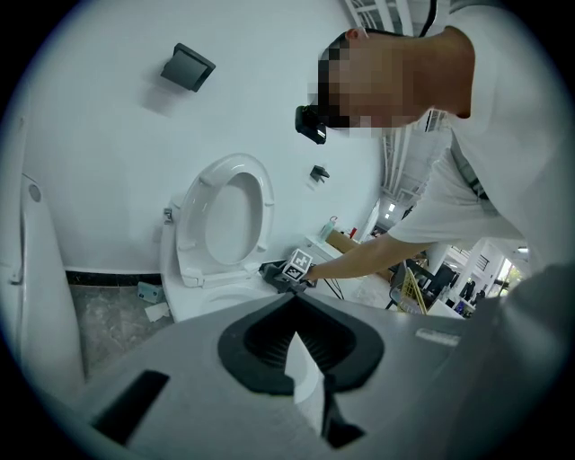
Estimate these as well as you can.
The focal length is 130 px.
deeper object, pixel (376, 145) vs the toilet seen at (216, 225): pixel (376, 145)
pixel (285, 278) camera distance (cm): 52.1
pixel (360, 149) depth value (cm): 157.7
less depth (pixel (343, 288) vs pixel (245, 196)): pixel (245, 196)
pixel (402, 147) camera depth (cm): 178.3
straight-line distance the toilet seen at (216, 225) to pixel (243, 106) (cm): 58.3
